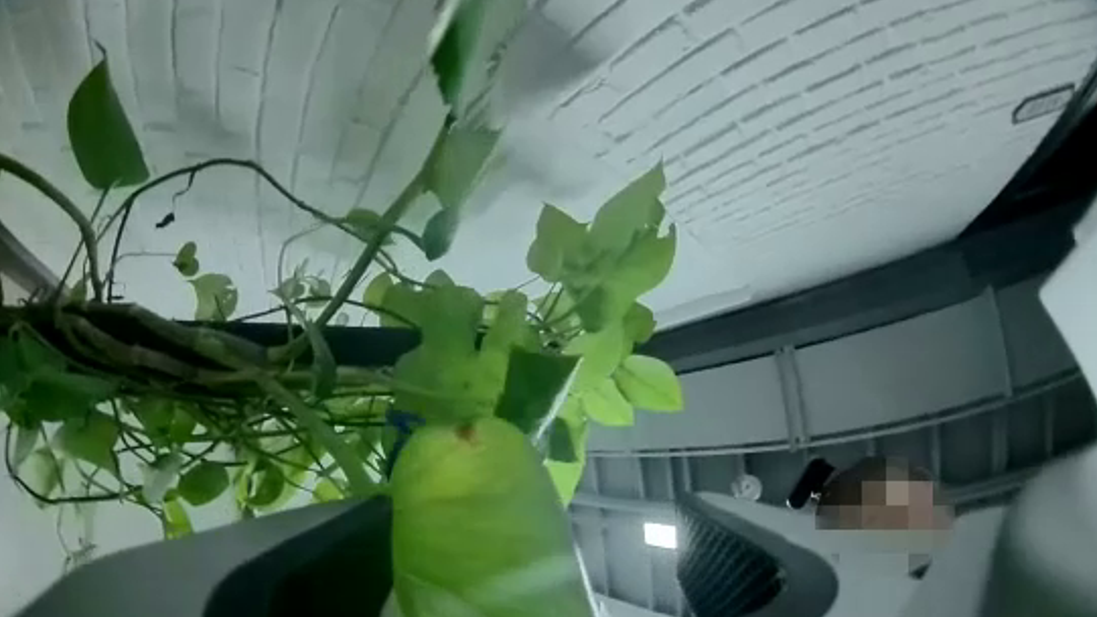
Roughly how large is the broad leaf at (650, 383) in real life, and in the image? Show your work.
Real size ≈ 14.0 cm
Edge pixels: (615, 383), (678, 383)
Size in the image = 678 − 615 = 63 px
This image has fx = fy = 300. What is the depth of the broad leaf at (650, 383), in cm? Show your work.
Distance from the camera = focal length × real size ÷ size in the image = 300 × 14.0 ÷ 63 = 66.7 cm
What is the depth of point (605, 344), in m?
0.41
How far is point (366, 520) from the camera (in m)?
0.07
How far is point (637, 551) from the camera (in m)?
2.69
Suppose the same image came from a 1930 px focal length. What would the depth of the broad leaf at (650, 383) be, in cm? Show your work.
Distance from the camera = focal length × real size ÷ size in the image = 1930 × 14.0 ÷ 63 = 428.9 cm
